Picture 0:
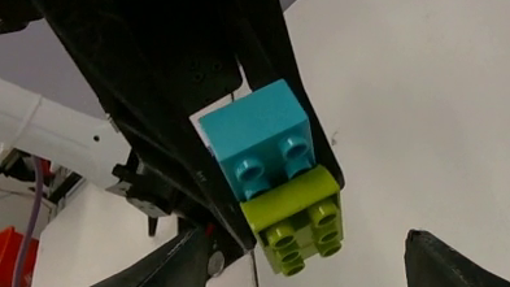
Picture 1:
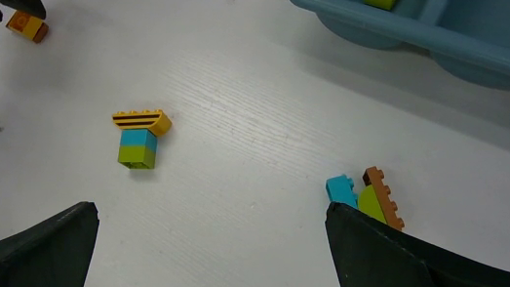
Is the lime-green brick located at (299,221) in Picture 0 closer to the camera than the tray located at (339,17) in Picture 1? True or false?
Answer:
True
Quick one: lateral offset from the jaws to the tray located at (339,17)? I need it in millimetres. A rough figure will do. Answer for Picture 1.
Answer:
117 mm right
